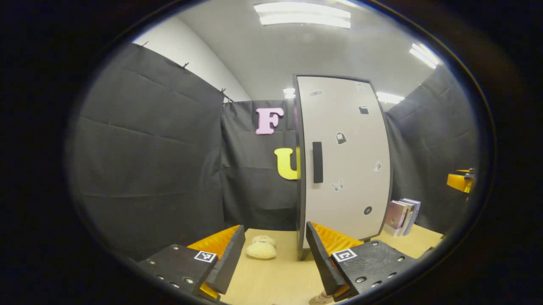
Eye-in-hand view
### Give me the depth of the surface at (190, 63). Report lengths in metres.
1.14 metres

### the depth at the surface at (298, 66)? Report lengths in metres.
2.09 metres

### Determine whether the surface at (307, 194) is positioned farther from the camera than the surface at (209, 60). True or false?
False

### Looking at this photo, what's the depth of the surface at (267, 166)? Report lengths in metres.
1.24 metres

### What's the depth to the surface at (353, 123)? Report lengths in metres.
0.44 metres

